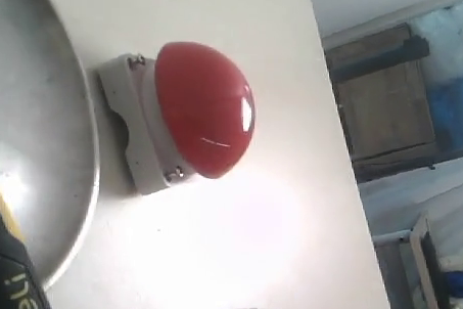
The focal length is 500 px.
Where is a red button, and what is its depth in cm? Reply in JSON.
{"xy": [202, 89], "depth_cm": 30.0}
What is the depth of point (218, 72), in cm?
30.7
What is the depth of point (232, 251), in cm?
42.6
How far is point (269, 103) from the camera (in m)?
0.593
